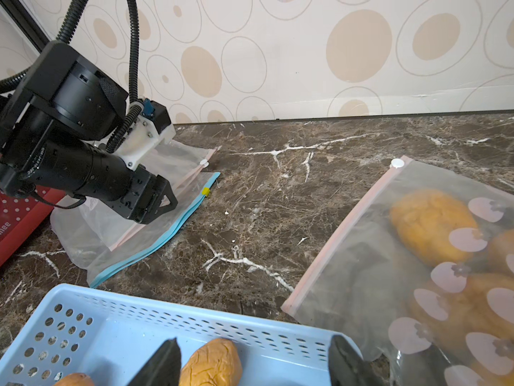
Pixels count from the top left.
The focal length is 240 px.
sideways and vertical correction to aim the gripper at the white slider located at (397,163)?
Answer: right: 18.9 centimetres; up: 0.0 centimetres
how far till the fingertips are even with the white slider located at (397,163)
Answer: about 25.3 centimetres
